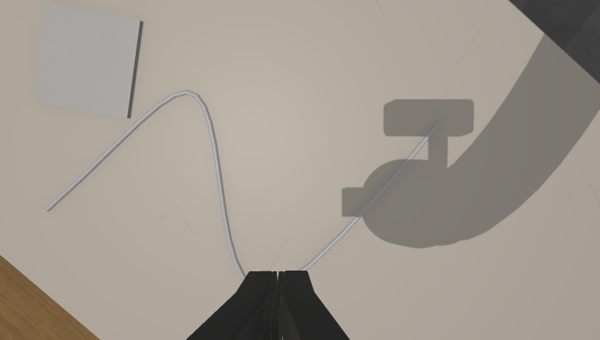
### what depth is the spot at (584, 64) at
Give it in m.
0.737 metres

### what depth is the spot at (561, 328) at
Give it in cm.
39.9 centimetres

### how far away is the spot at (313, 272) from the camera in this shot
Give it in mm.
406 millimetres

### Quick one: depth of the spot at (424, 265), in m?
0.400 metres

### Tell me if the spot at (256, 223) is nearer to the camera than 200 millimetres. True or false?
false

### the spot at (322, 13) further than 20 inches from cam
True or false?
false

